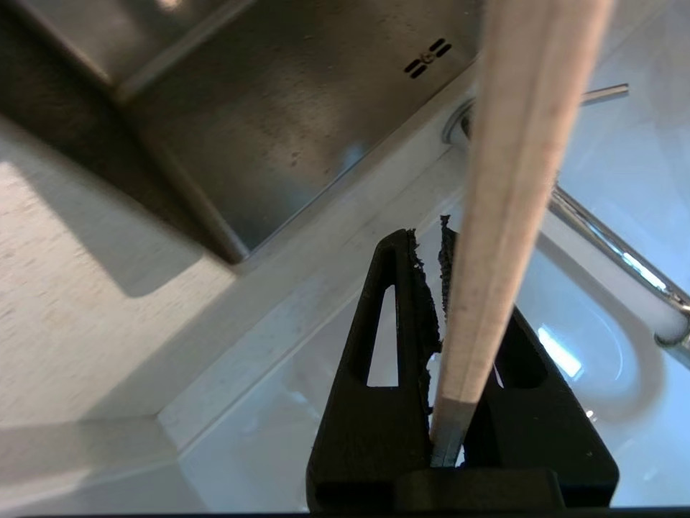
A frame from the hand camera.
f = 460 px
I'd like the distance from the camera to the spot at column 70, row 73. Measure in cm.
That's 38.4 centimeters.
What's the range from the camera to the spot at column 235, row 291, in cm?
38.2 centimeters, roughly.
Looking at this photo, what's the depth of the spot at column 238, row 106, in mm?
It's 427 millimeters away.
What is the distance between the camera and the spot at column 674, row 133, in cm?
Its depth is about 46.3 centimeters.
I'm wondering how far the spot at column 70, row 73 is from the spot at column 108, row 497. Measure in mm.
The distance is about 326 millimeters.
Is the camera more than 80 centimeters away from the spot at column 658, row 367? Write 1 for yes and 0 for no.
0
